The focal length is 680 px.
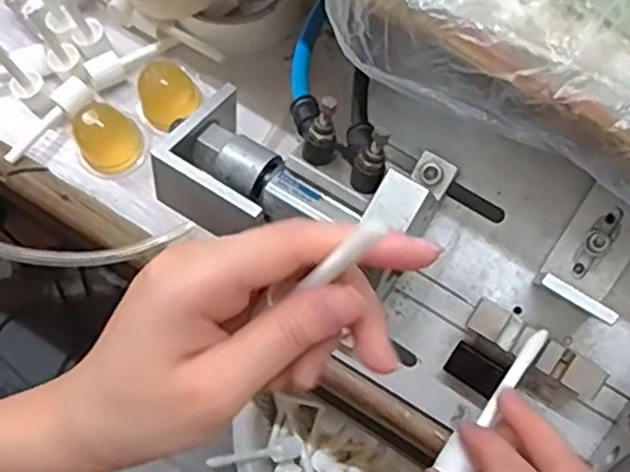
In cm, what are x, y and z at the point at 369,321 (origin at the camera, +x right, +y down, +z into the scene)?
(1.9, 2.9, 22.4)

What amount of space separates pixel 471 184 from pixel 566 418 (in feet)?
0.44

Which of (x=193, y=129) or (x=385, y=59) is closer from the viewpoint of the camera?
(x=385, y=59)

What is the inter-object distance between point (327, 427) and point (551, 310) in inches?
10.68

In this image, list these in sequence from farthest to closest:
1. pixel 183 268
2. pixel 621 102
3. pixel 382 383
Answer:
pixel 382 383, pixel 621 102, pixel 183 268

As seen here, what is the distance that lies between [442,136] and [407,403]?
5.73 inches

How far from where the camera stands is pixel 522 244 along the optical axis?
349 millimetres

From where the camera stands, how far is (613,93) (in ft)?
0.80

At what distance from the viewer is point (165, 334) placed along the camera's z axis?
0.21m

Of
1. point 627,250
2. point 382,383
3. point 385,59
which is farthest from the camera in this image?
point 382,383

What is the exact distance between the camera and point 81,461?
23.0 centimetres

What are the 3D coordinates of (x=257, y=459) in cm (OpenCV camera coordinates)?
(-4.5, 18.0, 53.4)

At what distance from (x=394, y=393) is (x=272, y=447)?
0.22 m

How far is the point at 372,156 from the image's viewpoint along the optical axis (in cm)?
30.1

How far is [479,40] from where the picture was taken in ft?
0.84

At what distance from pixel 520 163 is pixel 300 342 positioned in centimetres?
18.3

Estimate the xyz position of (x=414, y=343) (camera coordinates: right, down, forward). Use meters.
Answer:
(0.054, 0.059, 0.361)

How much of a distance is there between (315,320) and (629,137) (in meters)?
0.13

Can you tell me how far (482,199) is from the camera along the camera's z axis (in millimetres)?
354

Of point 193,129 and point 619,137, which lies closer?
point 619,137

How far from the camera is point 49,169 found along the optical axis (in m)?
0.44

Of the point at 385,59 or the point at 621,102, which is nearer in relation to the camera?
the point at 621,102

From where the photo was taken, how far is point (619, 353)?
0.33 m
